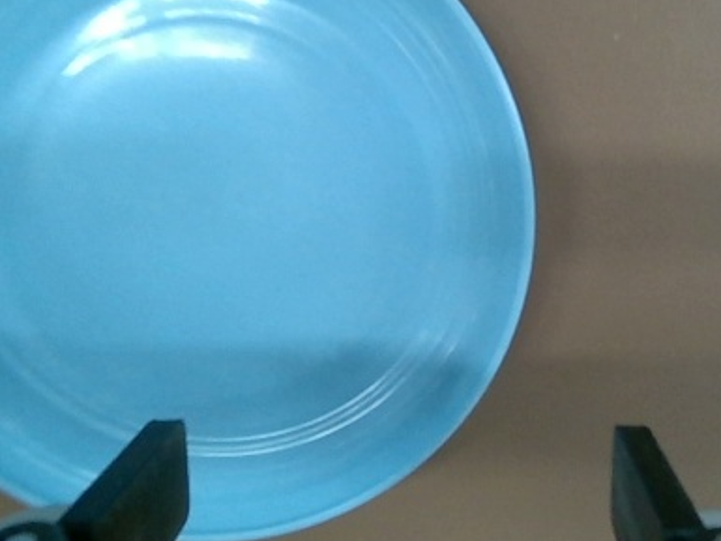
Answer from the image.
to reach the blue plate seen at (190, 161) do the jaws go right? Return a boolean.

false

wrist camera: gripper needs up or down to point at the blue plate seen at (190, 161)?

Up, as the camera sees it.

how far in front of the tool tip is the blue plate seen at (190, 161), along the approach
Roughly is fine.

0.07 m along the approach axis.

